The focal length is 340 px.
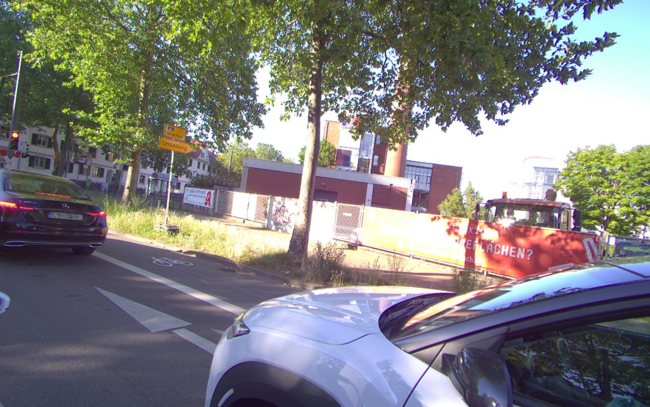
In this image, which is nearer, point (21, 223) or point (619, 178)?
point (21, 223)

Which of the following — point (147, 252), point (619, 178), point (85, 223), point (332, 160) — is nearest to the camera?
point (85, 223)

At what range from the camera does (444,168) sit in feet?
205

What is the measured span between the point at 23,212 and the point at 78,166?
194ft

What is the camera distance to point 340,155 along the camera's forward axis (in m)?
54.6

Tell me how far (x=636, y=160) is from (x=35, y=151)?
66615 millimetres

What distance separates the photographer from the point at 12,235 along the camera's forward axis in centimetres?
509

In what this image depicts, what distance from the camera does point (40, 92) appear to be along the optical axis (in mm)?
27318

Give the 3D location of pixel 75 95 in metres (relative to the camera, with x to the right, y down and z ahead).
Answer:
(-21.44, -8.96, 29.31)

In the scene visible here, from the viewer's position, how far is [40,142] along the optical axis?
48.1 m

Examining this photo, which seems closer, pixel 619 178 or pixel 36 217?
pixel 36 217

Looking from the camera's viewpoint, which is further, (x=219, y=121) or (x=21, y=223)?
(x=219, y=121)

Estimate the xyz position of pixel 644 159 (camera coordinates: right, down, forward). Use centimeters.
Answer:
(2198, -292, 2316)

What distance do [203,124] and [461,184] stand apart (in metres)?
54.8

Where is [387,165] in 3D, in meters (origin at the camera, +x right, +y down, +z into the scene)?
(10.25, -6.02, 55.28)

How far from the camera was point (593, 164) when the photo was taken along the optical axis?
24190mm

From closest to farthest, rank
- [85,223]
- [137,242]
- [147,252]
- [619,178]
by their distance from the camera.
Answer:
1. [85,223]
2. [147,252]
3. [137,242]
4. [619,178]

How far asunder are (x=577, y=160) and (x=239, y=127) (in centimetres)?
2491

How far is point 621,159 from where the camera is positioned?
2338 centimetres

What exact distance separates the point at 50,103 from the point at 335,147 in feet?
142

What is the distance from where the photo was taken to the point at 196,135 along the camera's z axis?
65.5 feet

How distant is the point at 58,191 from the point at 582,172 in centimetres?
3067

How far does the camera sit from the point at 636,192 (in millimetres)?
22382
